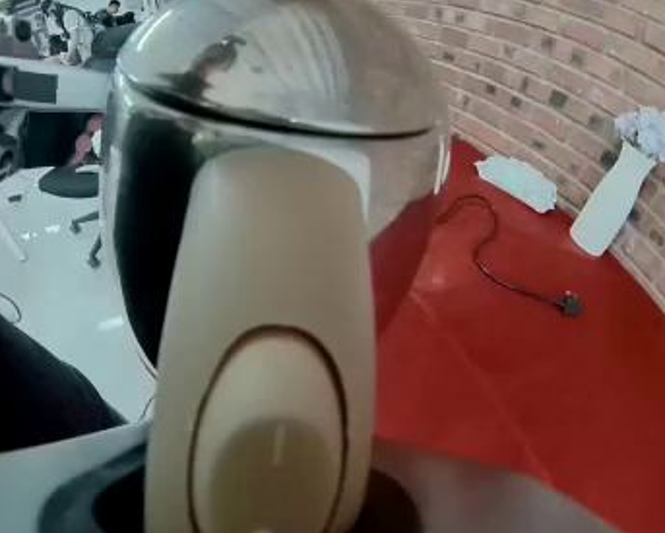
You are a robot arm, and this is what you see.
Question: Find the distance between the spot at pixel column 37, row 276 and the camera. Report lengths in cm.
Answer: It's roughly 100.9 centimeters from the lens.

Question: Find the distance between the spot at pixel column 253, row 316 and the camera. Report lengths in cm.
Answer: It's roughly 6.2 centimeters from the lens.

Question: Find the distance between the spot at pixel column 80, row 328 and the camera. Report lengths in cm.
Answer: It's roughly 92.4 centimeters from the lens.

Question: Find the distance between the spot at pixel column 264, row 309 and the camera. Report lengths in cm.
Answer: It's roughly 6.3 centimeters from the lens.

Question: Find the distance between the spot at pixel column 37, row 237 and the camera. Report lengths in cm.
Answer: It's roughly 116.5 centimeters from the lens.

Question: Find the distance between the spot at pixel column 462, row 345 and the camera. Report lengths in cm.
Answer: It's roughly 38.7 centimeters from the lens.

